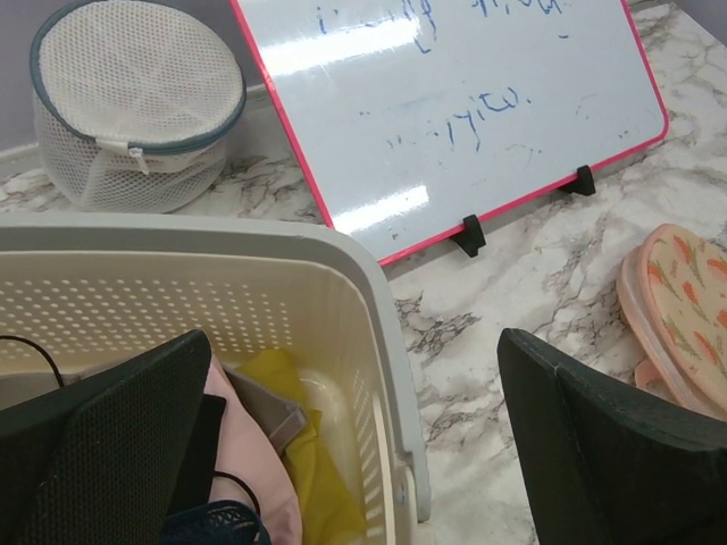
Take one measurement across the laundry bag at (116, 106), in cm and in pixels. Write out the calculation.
Physical span: about 16.0 cm
Endpoints: (34, 106), (242, 106)
Span in pixels = 242 - 34 = 208 px
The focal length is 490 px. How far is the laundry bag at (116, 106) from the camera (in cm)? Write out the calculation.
Distance = focal length * physical span / span in pixels = 490 * 16.0 / 208 = 37.7 cm
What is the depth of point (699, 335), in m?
0.412
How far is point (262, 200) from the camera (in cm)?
49.5
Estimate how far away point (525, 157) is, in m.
0.485
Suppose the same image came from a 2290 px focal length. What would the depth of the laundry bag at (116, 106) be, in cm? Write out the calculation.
Distance = focal length * physical span / span in pixels = 2290 * 16.0 / 208 = 176.2 cm
